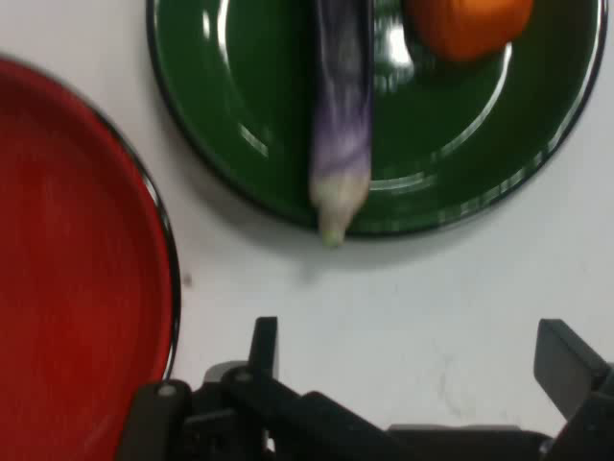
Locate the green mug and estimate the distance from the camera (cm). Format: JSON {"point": null, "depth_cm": null}
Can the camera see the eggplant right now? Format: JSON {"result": true}
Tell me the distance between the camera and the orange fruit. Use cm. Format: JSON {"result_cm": 26.6}
